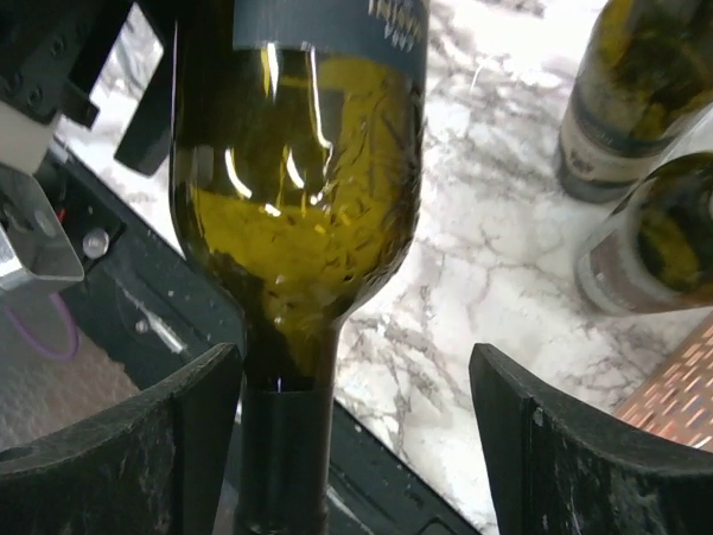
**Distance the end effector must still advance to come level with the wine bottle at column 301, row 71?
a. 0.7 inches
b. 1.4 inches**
b

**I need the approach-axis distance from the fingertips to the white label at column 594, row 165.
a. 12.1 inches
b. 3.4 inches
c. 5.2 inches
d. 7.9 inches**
d

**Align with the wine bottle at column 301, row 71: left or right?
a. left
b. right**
a

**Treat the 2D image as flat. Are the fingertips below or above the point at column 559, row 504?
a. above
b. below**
a

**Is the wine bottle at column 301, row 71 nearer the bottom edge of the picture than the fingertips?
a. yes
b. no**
b

